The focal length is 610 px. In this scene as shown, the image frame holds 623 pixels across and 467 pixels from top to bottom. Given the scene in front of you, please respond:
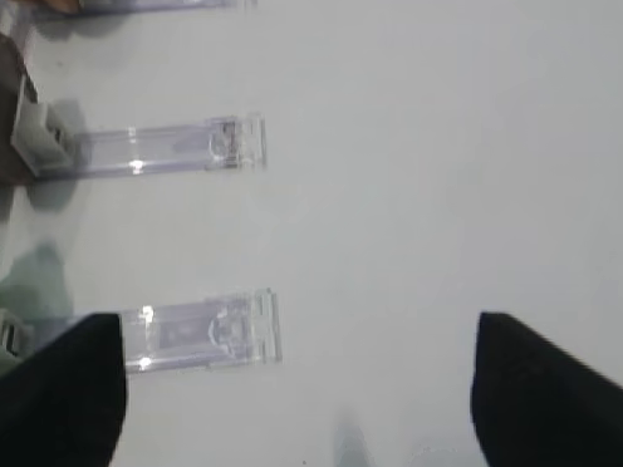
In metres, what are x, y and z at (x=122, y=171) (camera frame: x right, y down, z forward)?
(-0.117, -0.039, 0.378)

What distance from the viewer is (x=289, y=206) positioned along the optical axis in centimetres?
36.3

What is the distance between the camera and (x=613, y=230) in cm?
35.0

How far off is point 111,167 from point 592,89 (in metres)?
0.31

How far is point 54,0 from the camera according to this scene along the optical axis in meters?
0.40

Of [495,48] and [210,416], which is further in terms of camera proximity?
[495,48]

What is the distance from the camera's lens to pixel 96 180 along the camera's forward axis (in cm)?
37.6

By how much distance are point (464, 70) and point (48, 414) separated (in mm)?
378

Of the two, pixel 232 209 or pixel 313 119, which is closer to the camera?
pixel 232 209

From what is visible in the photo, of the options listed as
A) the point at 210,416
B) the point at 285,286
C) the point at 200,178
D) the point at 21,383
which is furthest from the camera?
the point at 200,178

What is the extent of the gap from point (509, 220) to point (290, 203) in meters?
0.13

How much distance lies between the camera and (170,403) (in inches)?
12.11

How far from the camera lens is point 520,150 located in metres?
0.38

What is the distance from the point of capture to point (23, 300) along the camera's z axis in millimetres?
337

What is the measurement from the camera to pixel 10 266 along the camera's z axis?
348 mm

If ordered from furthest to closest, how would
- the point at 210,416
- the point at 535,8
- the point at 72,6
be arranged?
the point at 535,8
the point at 72,6
the point at 210,416

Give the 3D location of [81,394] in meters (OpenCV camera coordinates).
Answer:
(-0.037, 0.026, 0.100)

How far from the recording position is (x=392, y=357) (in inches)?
12.47

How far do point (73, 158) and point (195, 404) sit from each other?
0.572 ft

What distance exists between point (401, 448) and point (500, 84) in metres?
0.24

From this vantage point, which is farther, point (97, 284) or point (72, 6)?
point (72, 6)

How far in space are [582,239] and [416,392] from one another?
0.431ft

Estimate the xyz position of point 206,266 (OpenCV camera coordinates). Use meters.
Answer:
(-0.059, 0.019, 0.345)
